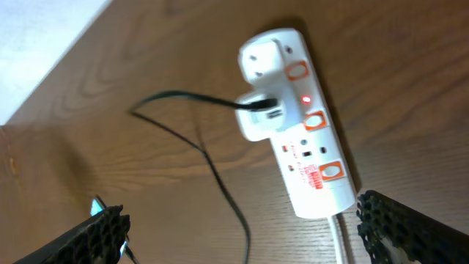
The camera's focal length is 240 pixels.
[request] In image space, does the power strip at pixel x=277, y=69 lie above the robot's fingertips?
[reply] yes
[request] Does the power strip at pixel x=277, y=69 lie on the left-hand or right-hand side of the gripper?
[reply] right
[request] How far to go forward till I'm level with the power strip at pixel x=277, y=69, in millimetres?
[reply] 186 millimetres
